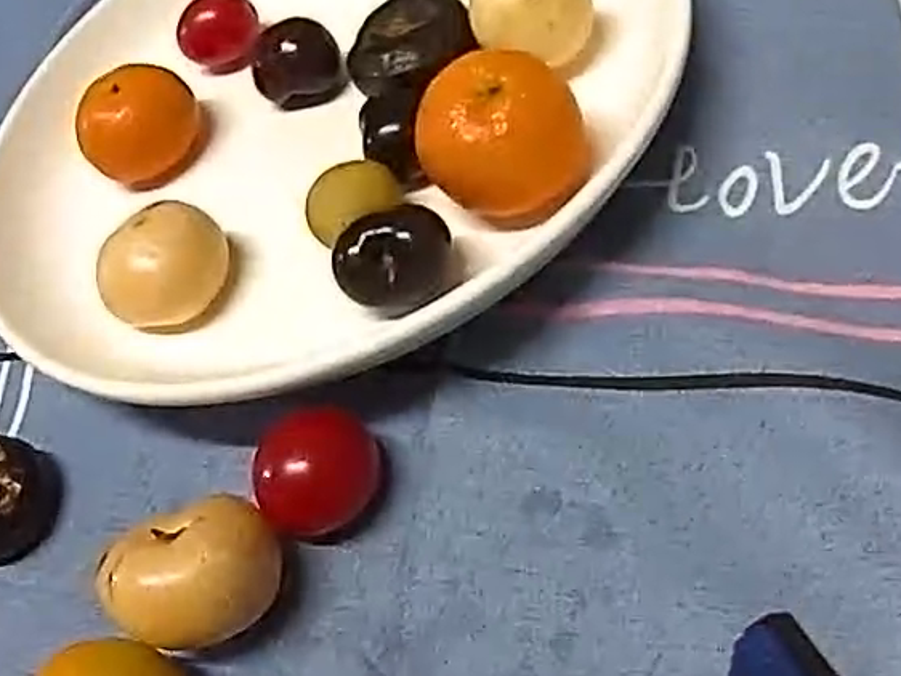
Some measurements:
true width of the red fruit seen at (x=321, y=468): 33mm
